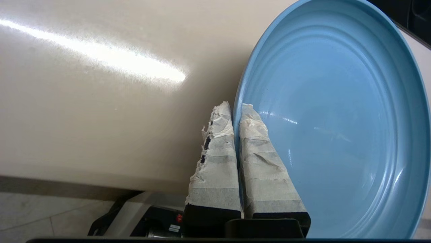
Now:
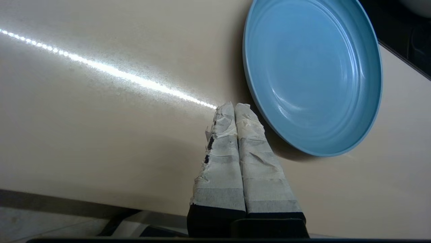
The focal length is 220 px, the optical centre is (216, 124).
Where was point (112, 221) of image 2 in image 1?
[117, 202]
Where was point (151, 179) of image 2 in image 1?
[150, 161]
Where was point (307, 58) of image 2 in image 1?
hidden
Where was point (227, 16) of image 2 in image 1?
out of view
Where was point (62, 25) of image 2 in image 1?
out of view
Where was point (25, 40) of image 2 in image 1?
out of view
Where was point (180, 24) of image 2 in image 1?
out of view
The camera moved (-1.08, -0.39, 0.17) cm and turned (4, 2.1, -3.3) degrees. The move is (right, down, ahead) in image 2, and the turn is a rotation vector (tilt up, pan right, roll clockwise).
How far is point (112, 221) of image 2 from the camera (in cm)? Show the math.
In image 1: (117, 202)
Lens distortion: small
Without the rotation = (117, 202) rotated by (-4, -2.1, 3.3) degrees = (99, 215)
Parallax in x = 99 - 112 = -13 px
Pixels from centre = 99 - 216 = -117 px
Depth = (focal length * move right - pixels from centre * move ahead) / parallax = (220 * (-1.08) - (-117) * 0.17) / (-13) = (-237.6 - (-19.89)) / (-13) = -217.71 / (-13) = 16.7 cm
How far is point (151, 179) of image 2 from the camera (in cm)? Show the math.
In image 1: (150, 161)
Lens distortion: small
Without the rotation = (150, 161) rotated by (-4, -2.1, 3.3) degrees = (138, 173)
Parallax in x = 138 - 151 = -13 px
Pixels from centre = 138 - 216 = -78 px
Depth = (focal length * move right - pixels from centre * move ahead) / parallax = (220 * (-1.08) - (-78) * 0.17) / (-13) = (-237.6 - (-13.26)) / (-13) = -224.34 / (-13) = 17.3 cm
